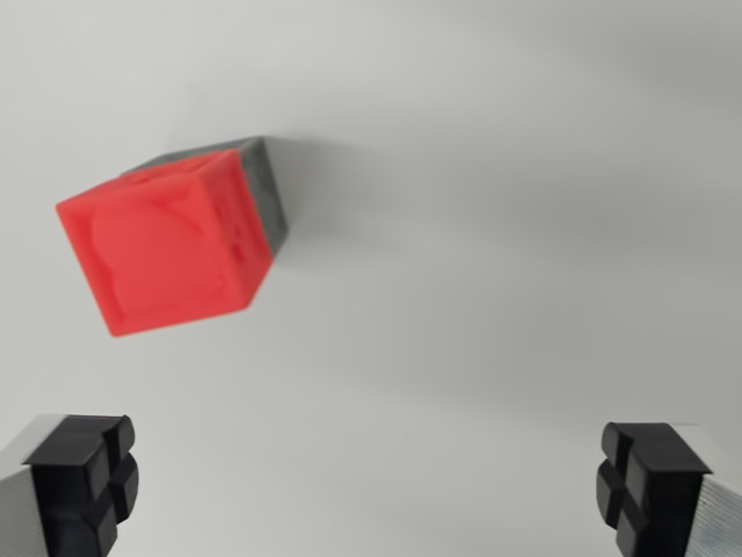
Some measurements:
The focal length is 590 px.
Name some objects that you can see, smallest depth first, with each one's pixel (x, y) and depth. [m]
red cube: [193, 234]; 0.214 m
gray cube: [254, 156]; 0.287 m

